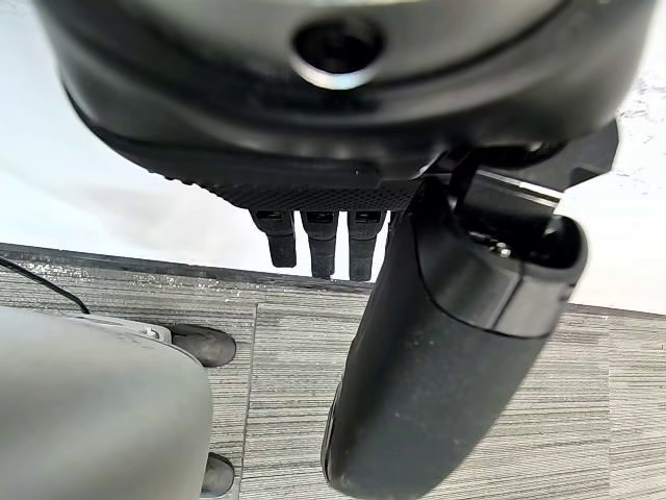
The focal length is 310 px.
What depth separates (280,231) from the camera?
129 millimetres

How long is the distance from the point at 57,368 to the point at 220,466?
0.47 m

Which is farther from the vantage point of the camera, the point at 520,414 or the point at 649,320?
the point at 649,320

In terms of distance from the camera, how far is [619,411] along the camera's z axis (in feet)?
2.63

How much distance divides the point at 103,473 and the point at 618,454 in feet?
3.57

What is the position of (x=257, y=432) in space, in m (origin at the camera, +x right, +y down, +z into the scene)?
(-0.154, 0.290, 0.541)

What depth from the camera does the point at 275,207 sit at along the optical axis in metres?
0.10

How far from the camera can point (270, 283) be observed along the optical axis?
575 mm

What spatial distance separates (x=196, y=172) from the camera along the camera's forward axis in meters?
0.06

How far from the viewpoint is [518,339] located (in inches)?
2.27

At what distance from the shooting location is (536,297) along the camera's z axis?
54 millimetres

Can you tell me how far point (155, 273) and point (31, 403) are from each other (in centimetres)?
43.7

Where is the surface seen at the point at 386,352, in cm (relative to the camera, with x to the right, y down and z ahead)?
(0.8, 1.9, 6.6)

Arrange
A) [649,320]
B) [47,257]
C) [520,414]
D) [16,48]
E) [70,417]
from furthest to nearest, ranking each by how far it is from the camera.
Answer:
[649,320] → [520,414] → [47,257] → [16,48] → [70,417]

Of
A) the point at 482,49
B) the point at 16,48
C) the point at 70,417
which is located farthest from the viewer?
the point at 16,48

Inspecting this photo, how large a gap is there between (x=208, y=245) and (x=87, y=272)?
20.0 centimetres

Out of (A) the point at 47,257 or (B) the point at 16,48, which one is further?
(A) the point at 47,257

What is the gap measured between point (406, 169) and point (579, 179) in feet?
0.10

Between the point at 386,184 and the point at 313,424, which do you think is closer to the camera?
the point at 386,184

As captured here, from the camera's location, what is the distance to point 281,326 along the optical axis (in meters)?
0.57

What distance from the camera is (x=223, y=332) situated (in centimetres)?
54.0

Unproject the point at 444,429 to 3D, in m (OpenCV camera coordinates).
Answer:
(0.021, 0.037, 0.070)

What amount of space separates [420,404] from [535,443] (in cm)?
83.9
